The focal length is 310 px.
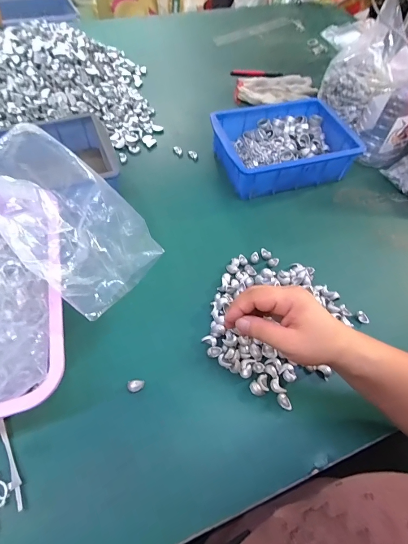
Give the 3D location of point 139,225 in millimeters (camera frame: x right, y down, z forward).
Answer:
(-97, -70, 468)

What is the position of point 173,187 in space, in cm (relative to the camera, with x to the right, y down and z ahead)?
(-5.6, -15.4, 56.4)

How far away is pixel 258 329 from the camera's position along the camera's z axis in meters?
0.293

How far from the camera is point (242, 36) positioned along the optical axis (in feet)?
2.948

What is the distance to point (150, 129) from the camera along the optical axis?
64.9 cm

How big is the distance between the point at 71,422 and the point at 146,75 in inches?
30.49

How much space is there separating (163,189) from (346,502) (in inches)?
19.47

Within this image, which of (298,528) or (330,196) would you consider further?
(330,196)

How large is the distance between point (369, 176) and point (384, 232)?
145 millimetres

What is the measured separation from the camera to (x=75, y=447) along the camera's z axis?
0.340 metres

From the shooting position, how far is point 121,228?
0.459 m

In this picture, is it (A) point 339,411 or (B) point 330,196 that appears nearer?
(A) point 339,411

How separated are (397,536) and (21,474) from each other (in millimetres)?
337

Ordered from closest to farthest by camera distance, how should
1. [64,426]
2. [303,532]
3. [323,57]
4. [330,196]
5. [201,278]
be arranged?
[303,532] → [64,426] → [201,278] → [330,196] → [323,57]

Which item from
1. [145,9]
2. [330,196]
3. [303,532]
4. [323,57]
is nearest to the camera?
[303,532]

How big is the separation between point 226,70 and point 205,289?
0.638m

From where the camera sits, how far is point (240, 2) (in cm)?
189.3

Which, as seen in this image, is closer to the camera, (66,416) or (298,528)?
(298,528)

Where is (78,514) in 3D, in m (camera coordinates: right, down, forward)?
(-0.127, 0.245, 0.312)

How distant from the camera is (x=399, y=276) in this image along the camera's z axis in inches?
18.91

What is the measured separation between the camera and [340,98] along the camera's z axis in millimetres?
634

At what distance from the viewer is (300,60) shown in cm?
84.6

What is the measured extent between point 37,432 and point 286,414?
0.927 feet
